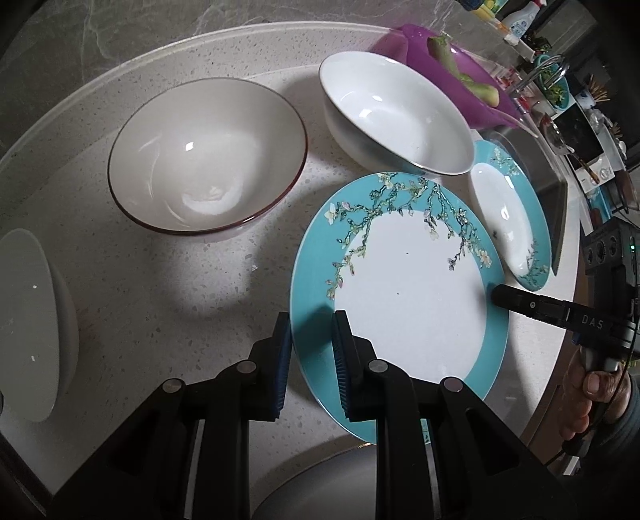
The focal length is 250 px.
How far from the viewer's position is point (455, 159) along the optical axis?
0.714 ft

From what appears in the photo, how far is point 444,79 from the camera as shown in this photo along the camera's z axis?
0.732ft

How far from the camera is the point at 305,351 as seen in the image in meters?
0.12

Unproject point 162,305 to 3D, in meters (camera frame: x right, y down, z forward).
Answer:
(-0.105, 0.034, 0.147)

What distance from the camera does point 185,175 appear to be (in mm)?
148

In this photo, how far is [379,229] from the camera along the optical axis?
0.556 feet

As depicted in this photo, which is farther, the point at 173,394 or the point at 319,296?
the point at 319,296

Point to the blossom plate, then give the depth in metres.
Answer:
[408, 304], 0.162 metres

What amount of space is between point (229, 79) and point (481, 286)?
28.6 centimetres

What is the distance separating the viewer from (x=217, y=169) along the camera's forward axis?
0.16 metres

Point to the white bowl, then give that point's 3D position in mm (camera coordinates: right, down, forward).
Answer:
(397,116), at (94, -156, 231)

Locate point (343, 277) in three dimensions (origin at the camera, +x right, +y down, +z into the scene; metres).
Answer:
(0.018, 0.012, 0.145)

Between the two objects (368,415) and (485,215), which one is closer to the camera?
(368,415)

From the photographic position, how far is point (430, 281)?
17.3 centimetres

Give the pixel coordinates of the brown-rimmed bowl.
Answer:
[207, 156]

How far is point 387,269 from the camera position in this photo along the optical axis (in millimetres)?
164

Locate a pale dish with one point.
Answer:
(28, 328)

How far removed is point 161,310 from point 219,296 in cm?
4.5

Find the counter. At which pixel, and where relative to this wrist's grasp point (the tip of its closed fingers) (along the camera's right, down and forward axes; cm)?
[140,301], offset (-12.4, -0.3, 1.2)

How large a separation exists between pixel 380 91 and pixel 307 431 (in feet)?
1.11

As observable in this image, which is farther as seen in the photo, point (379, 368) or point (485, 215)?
point (485, 215)

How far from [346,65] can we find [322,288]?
0.814 feet
